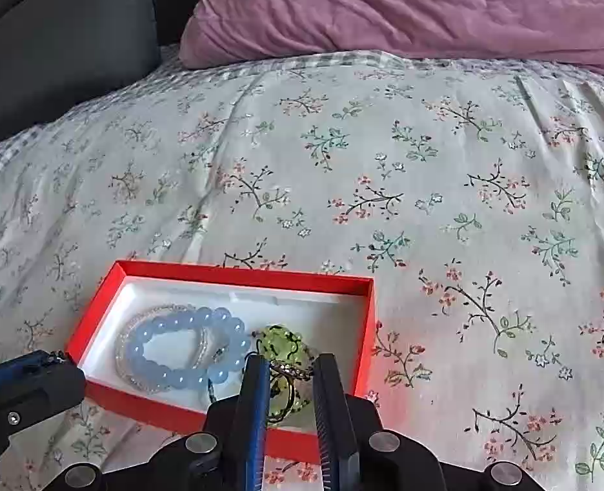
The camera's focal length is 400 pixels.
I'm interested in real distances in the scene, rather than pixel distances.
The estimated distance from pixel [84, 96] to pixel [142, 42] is 16.8 cm.
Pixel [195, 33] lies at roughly 57.5 cm from the camera.
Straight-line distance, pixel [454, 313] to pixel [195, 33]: 58.4 cm.
